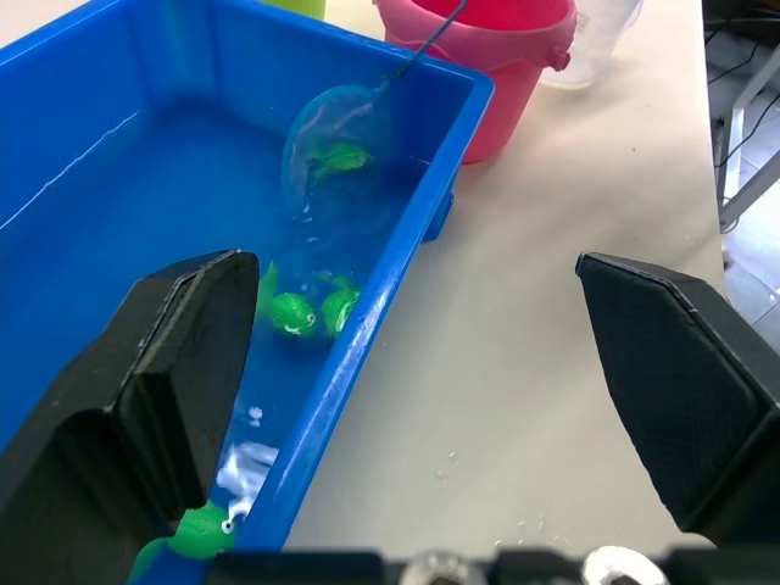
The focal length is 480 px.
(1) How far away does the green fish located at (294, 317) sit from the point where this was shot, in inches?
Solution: Roughly 8.1 in.
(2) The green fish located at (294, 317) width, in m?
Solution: Roughly 0.019 m.
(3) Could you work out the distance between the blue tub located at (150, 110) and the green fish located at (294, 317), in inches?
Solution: Roughly 6.6 in.
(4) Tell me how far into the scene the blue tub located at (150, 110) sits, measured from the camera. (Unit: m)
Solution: Roughly 0.277 m.
